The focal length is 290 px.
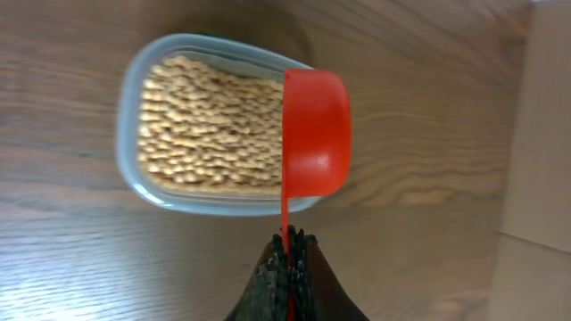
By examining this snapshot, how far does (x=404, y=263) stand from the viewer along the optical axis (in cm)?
41.4

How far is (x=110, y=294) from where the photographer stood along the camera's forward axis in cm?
24.2

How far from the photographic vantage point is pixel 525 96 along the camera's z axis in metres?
0.514

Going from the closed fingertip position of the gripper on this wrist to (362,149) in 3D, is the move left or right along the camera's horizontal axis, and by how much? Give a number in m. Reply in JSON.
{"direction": "right", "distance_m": 0.099}

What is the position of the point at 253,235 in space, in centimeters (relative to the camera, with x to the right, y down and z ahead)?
(-3.0, 8.0, 30.0)

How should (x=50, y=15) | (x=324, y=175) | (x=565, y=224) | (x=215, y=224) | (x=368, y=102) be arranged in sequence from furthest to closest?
1. (x=565, y=224)
2. (x=368, y=102)
3. (x=215, y=224)
4. (x=50, y=15)
5. (x=324, y=175)

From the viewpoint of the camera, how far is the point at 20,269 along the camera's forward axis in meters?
0.213

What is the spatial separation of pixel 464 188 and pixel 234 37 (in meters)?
0.423

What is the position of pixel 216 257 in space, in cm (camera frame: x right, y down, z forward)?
(-6.5, 9.6, 28.2)

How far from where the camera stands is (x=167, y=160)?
19.6 cm

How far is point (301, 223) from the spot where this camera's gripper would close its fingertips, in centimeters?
23.3

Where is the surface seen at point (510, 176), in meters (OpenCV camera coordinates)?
(0.417, 0.033, 0.525)

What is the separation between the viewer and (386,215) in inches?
15.23

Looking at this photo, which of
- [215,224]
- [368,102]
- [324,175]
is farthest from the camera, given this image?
[368,102]

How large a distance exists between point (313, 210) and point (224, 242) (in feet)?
0.346

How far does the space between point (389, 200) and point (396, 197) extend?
0.014 metres

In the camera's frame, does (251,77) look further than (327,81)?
Yes

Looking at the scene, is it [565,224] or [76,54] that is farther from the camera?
[565,224]

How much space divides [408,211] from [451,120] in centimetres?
15.5

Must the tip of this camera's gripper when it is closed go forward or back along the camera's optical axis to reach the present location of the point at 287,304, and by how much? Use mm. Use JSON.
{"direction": "back", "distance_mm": 32}

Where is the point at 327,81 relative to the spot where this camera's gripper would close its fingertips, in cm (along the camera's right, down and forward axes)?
(1.7, -6.3, 1.2)

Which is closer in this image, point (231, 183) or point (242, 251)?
point (231, 183)

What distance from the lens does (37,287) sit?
0.718 ft

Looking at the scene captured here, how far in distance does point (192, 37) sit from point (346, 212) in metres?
0.261

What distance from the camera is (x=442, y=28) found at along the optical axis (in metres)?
0.408

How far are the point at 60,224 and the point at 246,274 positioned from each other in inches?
6.71

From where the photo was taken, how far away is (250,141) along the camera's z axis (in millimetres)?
237
